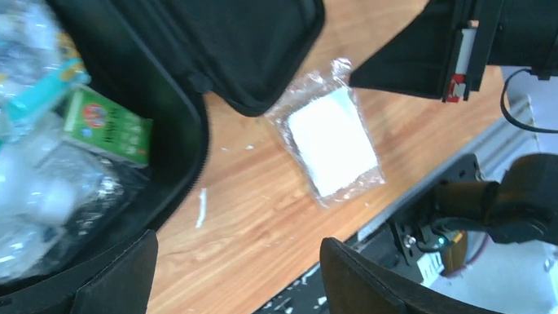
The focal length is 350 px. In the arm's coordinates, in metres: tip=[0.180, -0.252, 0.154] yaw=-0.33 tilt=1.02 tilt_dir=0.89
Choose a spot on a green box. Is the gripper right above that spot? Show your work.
Green box: pixel (108, 124)
Where the gripper would land: (147, 229)
Offset right in the picture ≈ -0.039 m
Offset up in the picture ≈ 0.068 m
Picture right, in the arm's axes = (cos(yaw), sin(yaw)) = (cos(-0.33), sin(-0.33)) = (0.946, -0.324)
Picture up, in the arm's axes = (-sin(yaw), cos(yaw)) = (0.324, 0.946)
Move = offset right × picture right + offset up × picture up = -0.039 × (0.946, -0.324) + 0.068 × (0.324, 0.946) = (-0.015, 0.077) m
Goal = tip + move = (0.180, -0.252) + (-0.015, 0.077) = (0.165, -0.175) m
Length of the move = √((-0.015)² + 0.077²) = 0.078 m
Lined up (within 0.02 m)? 0.078 ≥ 0.02, so no
